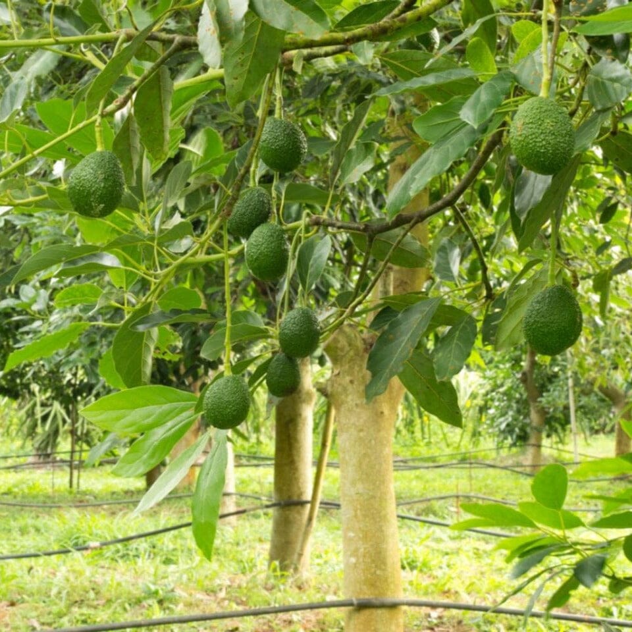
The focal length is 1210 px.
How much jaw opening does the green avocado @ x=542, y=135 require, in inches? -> roughly 3.0 inches
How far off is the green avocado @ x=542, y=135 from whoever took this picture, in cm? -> roughly 140.0 centimetres
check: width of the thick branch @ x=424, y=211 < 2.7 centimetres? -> yes
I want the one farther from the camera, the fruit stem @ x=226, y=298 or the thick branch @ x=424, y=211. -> the thick branch
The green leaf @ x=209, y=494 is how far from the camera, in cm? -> roughly 157.2 centimetres
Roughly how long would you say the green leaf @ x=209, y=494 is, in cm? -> roughly 16.6 centimetres
